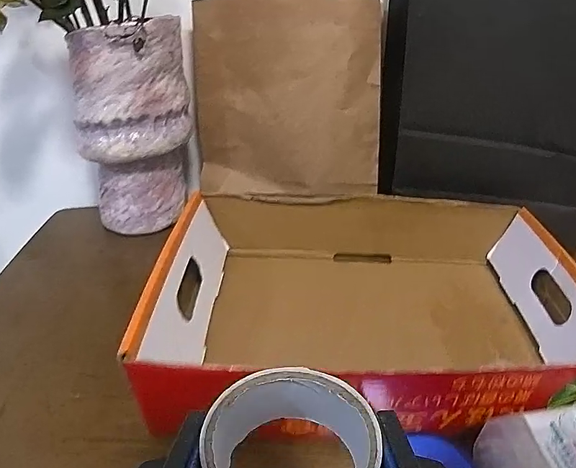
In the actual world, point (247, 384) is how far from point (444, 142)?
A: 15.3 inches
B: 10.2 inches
A: 15.3 inches
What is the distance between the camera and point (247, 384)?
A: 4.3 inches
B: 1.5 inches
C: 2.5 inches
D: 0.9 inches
A: 4.3 inches
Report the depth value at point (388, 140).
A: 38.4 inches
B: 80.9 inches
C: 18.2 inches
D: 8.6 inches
C: 18.2 inches
